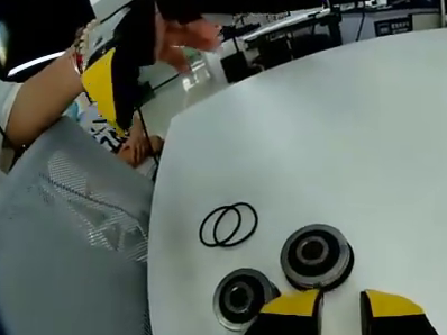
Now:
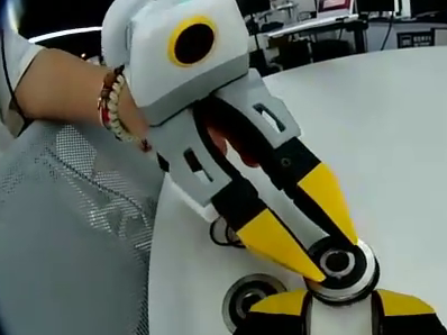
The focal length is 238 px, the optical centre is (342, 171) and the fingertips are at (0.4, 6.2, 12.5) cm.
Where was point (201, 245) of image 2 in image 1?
[192, 247]
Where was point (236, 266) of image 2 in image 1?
[224, 265]
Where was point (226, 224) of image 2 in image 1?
[213, 225]
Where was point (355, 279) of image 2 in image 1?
[328, 266]
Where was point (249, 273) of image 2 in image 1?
[236, 269]
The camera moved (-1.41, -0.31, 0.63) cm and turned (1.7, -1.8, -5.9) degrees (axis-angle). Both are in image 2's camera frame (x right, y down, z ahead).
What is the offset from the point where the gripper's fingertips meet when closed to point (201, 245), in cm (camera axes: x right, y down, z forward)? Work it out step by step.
Match in image 1: (192, 247)
Lens distortion: too large to triangulate
Depth: about 15.9 cm
Right of the camera: about -11.2 cm
Down from the camera: about 5.9 cm
Offset = (right, down, depth) - fingertips = (-11.2, 5.9, 15.9) - (0.4, 6.2, 12.5) = (-11.6, -0.3, 3.4) cm
Between the fingers? no
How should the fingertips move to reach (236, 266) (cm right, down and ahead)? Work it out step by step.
Match in image 1: (224, 265)
Lens distortion: too large to triangulate
Depth: about 14.5 cm
Right of the camera: about -7.4 cm
Down from the camera: about 6.7 cm
Offset = (right, down, depth) - fingertips = (-7.4, 6.7, 14.5) - (0.4, 6.2, 12.5) = (-7.8, 0.5, 2.0) cm
Between the fingers? no
